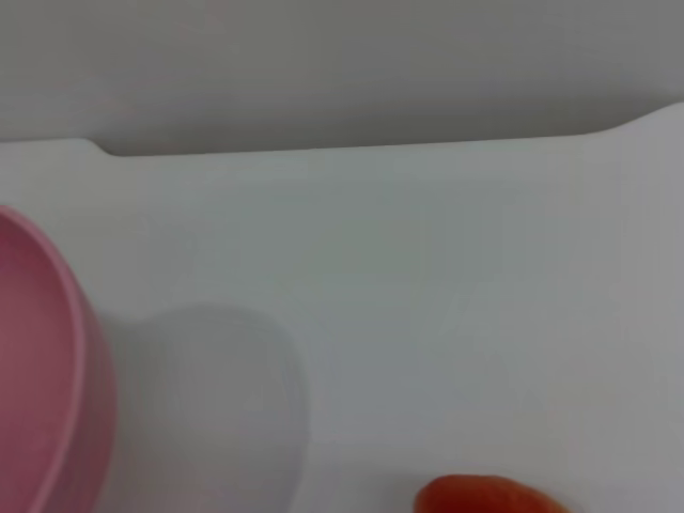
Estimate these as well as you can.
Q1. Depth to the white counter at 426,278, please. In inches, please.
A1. 12.9 in.

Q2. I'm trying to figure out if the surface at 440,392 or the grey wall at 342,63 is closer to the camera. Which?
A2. The surface at 440,392.

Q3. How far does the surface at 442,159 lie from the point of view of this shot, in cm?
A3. 37.8 cm.

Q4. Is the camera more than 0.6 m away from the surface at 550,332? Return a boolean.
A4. False

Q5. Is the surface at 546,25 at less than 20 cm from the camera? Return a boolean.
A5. False

